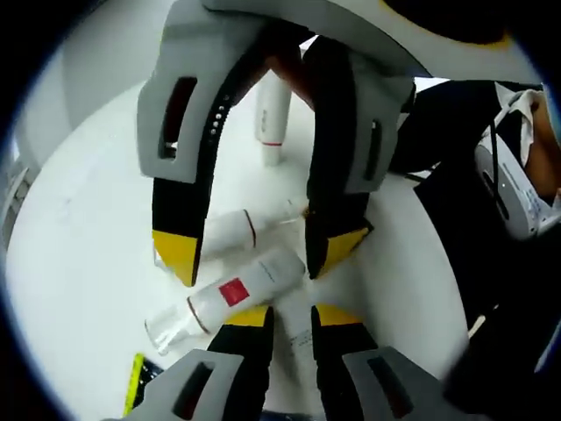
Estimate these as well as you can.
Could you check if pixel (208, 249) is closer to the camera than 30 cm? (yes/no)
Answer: yes
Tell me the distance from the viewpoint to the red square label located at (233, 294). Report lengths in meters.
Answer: Close to 0.103 m.
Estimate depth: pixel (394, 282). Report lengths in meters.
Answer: About 0.157 m from the camera.
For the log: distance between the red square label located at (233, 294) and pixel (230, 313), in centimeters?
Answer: It comes to 1.2 cm.
